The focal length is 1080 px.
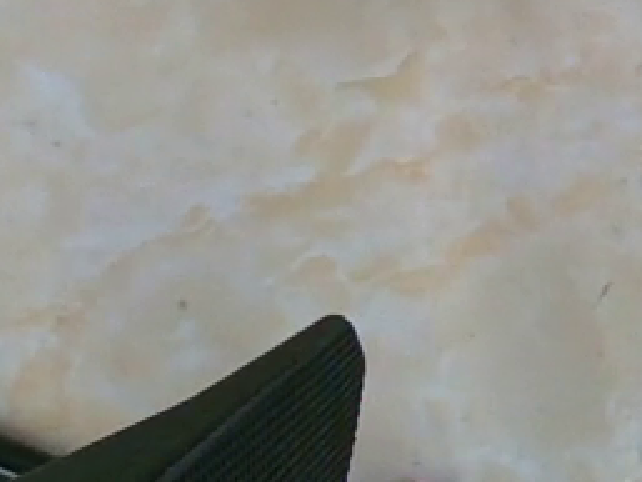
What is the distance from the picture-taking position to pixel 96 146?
332 mm

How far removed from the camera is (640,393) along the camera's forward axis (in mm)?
320

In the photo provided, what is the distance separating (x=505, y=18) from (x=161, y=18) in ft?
0.341

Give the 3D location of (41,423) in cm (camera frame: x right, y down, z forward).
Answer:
(-6.9, 4.7, 31.3)

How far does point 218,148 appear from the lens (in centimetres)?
33.3

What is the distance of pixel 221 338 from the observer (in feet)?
1.050

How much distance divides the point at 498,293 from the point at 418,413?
0.139 ft

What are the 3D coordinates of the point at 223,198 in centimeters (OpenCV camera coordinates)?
(-2.6, -1.2, 32.9)

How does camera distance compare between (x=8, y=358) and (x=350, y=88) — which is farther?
(x=350, y=88)

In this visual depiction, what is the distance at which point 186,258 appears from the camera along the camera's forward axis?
32.5cm

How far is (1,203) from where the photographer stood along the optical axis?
12.86 inches

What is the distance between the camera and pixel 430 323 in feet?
1.059

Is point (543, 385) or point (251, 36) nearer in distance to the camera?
point (543, 385)

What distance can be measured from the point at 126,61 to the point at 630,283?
0.163 m

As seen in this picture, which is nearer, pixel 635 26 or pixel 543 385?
pixel 543 385

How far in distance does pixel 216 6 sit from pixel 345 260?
87 millimetres

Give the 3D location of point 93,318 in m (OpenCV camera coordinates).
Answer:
(-0.058, 0.021, 0.320)

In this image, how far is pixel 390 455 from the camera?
0.314m

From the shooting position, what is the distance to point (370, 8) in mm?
345

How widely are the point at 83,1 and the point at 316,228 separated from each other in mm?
94
